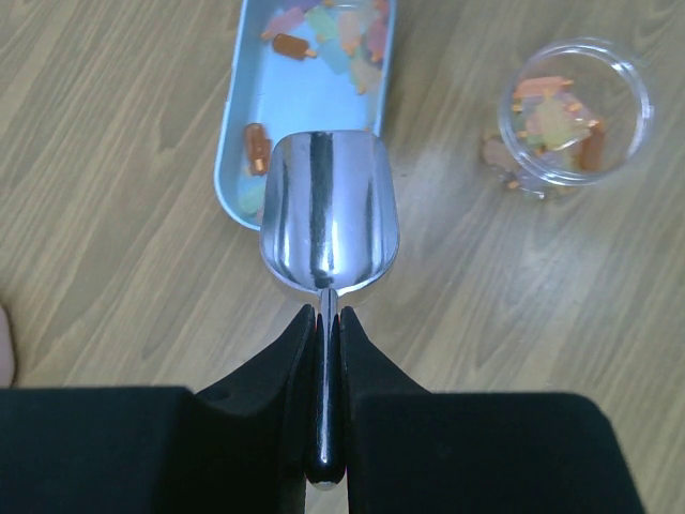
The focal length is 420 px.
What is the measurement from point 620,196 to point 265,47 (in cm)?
27.6

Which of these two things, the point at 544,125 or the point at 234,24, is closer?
the point at 544,125

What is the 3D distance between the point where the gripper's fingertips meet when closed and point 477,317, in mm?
171

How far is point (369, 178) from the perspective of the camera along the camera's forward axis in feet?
0.461

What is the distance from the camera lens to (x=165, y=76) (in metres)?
0.326

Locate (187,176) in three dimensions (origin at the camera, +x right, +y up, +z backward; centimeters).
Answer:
(-11.9, 6.5, -31.6)

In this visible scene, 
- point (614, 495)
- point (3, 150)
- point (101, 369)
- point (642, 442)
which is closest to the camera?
point (614, 495)

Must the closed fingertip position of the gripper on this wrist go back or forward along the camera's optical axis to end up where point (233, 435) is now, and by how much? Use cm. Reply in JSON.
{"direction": "back", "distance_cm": 10.9}

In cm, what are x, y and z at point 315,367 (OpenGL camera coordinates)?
(-0.7, -2.3, -9.1)

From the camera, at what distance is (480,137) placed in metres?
0.300

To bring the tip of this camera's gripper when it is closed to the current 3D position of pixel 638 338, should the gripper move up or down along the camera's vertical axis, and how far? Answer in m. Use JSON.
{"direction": "down", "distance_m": 0.033}

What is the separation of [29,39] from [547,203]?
1.401ft

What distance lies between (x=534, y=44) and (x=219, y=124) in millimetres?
240

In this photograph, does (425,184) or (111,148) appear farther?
(111,148)

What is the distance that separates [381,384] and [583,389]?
257 millimetres

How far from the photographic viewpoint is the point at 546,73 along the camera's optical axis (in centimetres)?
27.8

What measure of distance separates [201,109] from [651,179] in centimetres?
32.9

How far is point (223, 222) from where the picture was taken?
311 millimetres

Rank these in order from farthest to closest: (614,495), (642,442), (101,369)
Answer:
(101,369), (642,442), (614,495)

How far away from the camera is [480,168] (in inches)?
11.73

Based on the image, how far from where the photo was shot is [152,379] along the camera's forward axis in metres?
0.304

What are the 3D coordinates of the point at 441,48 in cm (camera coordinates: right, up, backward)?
(7.1, 15.8, -30.8)

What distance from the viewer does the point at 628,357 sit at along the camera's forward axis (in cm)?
27.7

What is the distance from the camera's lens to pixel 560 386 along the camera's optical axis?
0.916 feet

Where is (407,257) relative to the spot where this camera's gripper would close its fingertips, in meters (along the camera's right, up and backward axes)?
(0.050, 0.022, -0.147)

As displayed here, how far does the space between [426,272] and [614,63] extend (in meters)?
0.170

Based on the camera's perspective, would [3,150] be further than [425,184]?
Yes
